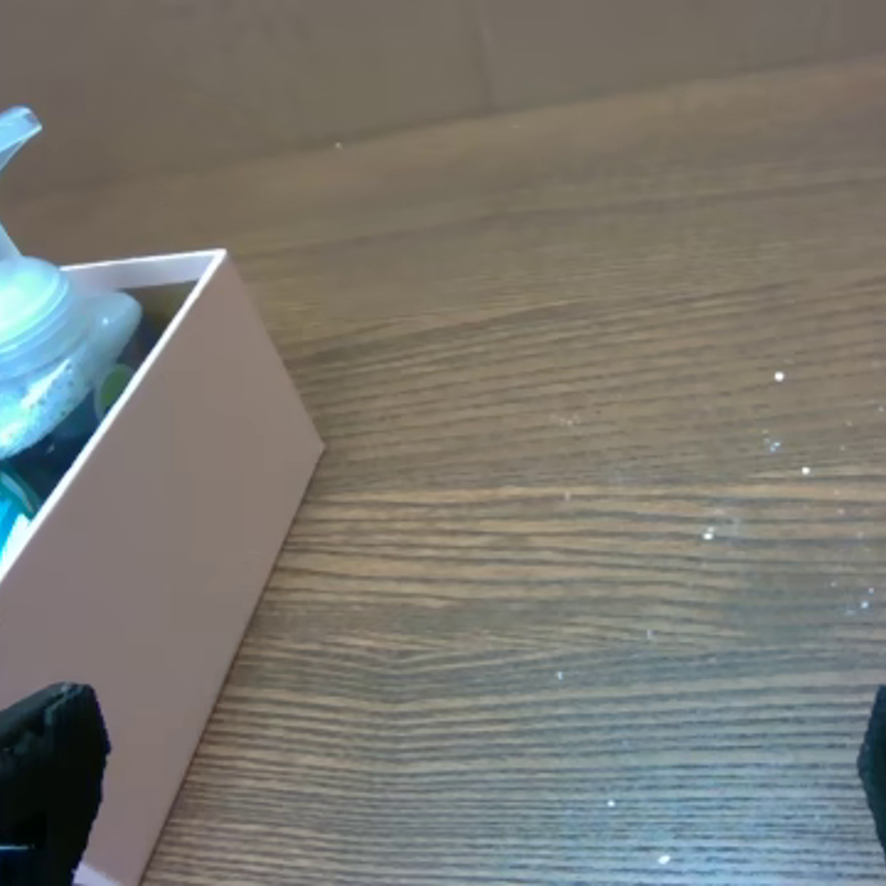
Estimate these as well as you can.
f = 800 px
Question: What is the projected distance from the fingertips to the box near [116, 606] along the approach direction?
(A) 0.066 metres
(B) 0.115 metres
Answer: B

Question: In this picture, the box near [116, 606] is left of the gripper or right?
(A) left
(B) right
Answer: A

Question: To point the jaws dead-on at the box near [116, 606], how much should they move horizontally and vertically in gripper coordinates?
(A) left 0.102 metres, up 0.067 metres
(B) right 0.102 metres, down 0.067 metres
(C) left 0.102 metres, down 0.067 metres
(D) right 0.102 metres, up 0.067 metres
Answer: C

